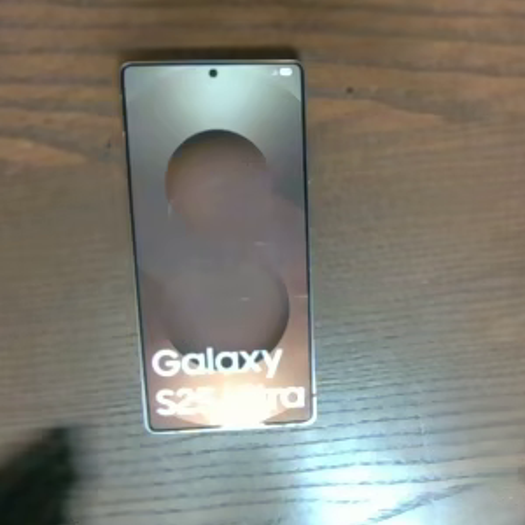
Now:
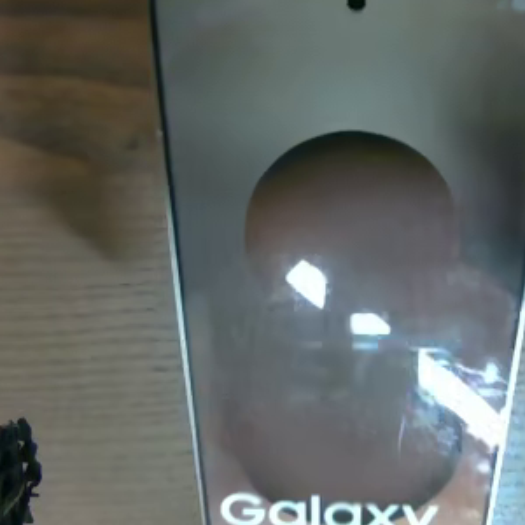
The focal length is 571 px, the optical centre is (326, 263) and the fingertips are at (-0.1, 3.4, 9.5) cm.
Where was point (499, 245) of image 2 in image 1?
[291, 184]
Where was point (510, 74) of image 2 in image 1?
[282, 101]
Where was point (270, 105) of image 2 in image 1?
[177, 119]
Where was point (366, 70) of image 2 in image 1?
[219, 101]
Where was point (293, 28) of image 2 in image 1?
[186, 85]
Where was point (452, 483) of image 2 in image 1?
[287, 332]
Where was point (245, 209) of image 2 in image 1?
[165, 171]
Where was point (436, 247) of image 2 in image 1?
[260, 186]
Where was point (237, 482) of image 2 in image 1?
[162, 341]
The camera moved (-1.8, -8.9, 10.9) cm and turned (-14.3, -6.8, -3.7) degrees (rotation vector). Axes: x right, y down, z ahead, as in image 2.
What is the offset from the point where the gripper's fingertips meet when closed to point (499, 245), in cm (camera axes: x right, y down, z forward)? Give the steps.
Same point in image 1: (291, 184)
Lens distortion: small
Without the rotation = (291, 184) rotated by (14.3, 6.8, 3.7) degrees = (369, 30)
Parallax in y = 30 − 245 = -215 px
Pixels from centre = 30 − 263 = -233 px
Depth = (focal length × move down − pixels from centre × move ahead) ÷ parallax = (571 × (-8.9) − (-233) × 10.9) ÷ (-215) = (-5081.9 − (-2539.7)) ÷ (-215) = -2542.2 ÷ (-215) = 11.8 cm
Right of the camera = (x − centre x) × depth ÷ focal length = (499 − 326) × 11.8 ÷ 571 = 3.6 cm
Down from the camera = (y − centre y) × depth ÷ focal length = (245 − 263) × 11.8 ÷ 571 = -0.4 cm
From the fingertips = (right, down, depth) − fingertips = (3.6, -0.4, 11.8) − (-0.1, 3.4, 9.5) = (3.7, -3.8, 2.3) cm
Is that point where the fingertips would close? no
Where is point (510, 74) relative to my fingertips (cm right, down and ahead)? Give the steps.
Same point in image 1: (282, 101)
Lens distortion: small
Without the rotation = (282, 101) rotated by (14.3, 6.8, 3.7) degrees = (366, -69)
Parallax in x = 366 − 510 = -144 px
Pixels from centre = 366 − 326 = 40 px
Depth = (focal length × move right − pixels from centre × move ahead) ÷ parallax = (571 × (-1.8) − 40 × 10.9) ÷ (-144) = (-1027.8 − 436) ÷ (-144) = -1463.8 ÷ (-144) = 10.2 cm
Right of the camera = (x − centre x) × depth ÷ focal length = (510 − 326) × 10.2 ÷ 571 = 3.3 cm
Down from the camera = (y − centre y) × depth ÷ focal length = (74 − 263) × 10.2 ÷ 571 = -3.4 cm
From the fingertips = (right, down, depth) − fingertips = (3.3, -3.4, 10.2) − (-0.1, 3.4, 9.5) = (3.4, -6.8, 0.7) cm
Is that point where the fingertips would close? no
